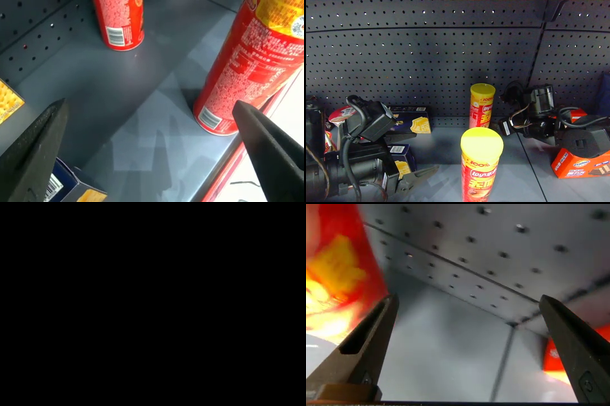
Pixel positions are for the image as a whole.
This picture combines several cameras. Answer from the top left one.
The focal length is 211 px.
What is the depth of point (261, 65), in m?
0.150
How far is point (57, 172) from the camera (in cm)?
17.8
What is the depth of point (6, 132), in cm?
28.5
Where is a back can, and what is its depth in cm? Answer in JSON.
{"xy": [120, 23], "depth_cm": 26.8}
